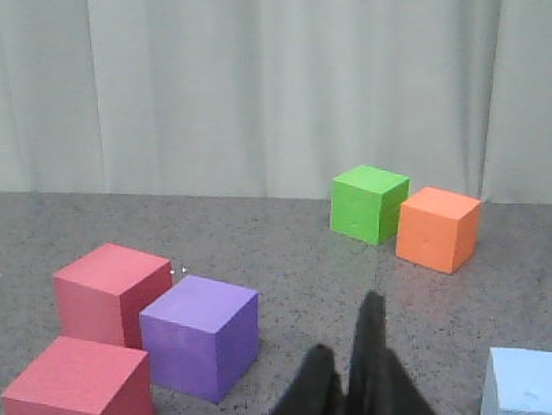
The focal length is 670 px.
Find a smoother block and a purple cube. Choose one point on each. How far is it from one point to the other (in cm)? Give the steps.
Smoother block: at (440, 219), depth ≈ 63.3 cm
Purple cube: at (201, 333), depth ≈ 44.7 cm
Offset in the image plane ≈ 20.1 cm
Depth offset = 63.3 - 44.7 = 18.6 cm
Straight-line distance = √(offset in the image plane² + depth offset²) = √(20.1² + 18.6²) = 27.4 cm
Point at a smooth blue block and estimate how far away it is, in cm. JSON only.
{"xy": [540, 408], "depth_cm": 39.7}
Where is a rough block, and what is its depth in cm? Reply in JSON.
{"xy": [79, 410], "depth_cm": 37.2}
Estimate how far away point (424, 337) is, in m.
0.556
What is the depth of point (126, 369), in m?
0.405
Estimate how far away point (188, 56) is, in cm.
72.5
